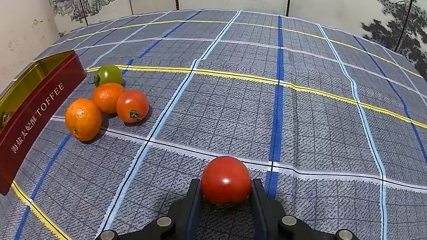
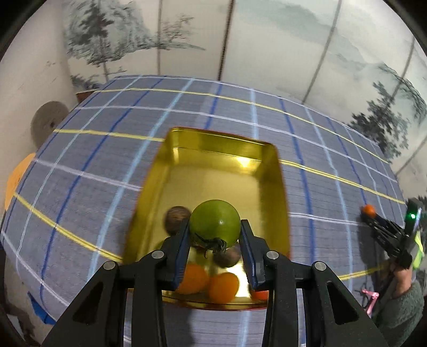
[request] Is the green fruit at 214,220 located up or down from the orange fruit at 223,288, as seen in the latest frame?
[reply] up
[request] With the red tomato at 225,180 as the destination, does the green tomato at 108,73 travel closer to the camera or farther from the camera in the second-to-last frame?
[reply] closer
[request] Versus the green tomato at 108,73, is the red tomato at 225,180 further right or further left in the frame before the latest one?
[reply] right
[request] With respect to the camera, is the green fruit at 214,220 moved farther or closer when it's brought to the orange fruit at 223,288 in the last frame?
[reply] farther
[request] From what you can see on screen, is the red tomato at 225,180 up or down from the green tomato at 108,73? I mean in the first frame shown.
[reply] down
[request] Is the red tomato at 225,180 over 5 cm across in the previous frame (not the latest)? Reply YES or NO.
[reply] NO
